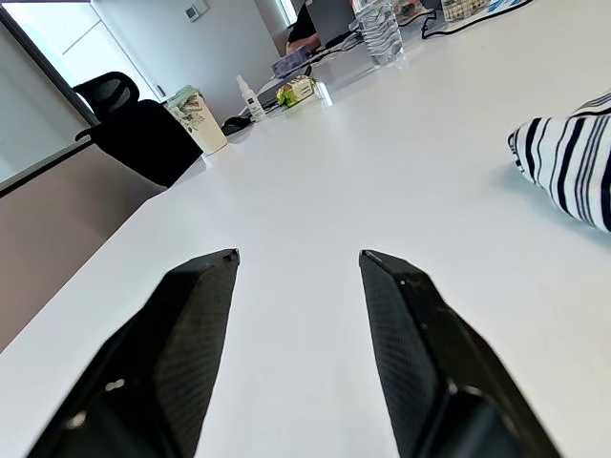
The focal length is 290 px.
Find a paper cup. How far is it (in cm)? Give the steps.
Location: (196, 116)
Edge pixels: (186, 131), (210, 111)
Size in pixels = √((210 − 186)² + (131 − 111)²) = 31 px
Real size ≈ 7.9 cm
Distance = focal length × real size ÷ size in pixels = 290 × 7.9 ÷ 31 = 73.9 cm
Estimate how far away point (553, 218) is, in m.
0.15
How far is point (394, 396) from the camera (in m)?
0.07
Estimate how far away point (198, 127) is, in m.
0.74
